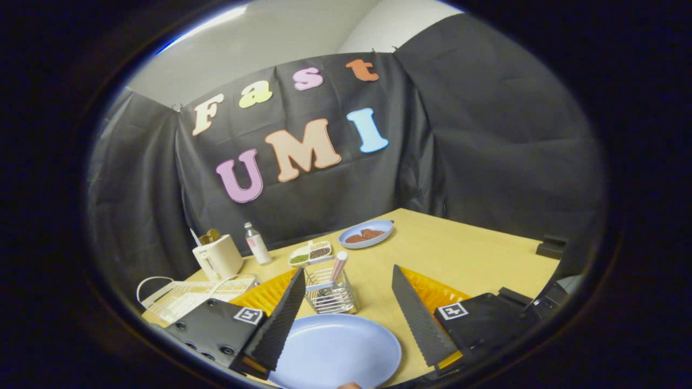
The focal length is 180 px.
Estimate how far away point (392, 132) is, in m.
0.93
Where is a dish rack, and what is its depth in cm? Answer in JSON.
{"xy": [325, 301], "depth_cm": 26.0}
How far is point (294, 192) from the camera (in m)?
0.95
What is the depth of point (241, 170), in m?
0.88
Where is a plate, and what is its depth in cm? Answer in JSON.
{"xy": [378, 225], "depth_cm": 68.3}
